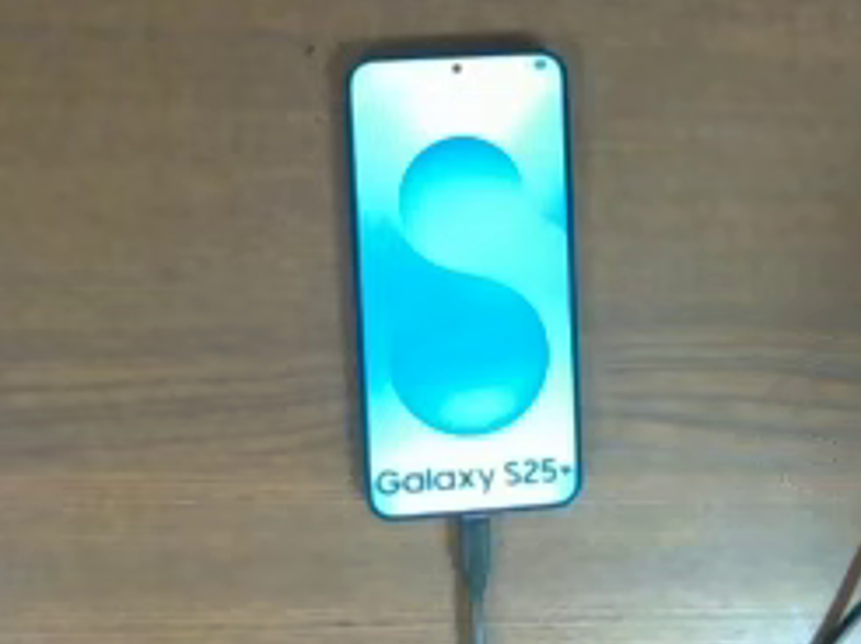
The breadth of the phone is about 73 mm.
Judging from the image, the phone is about 158 mm long.
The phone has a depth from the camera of 385 mm.
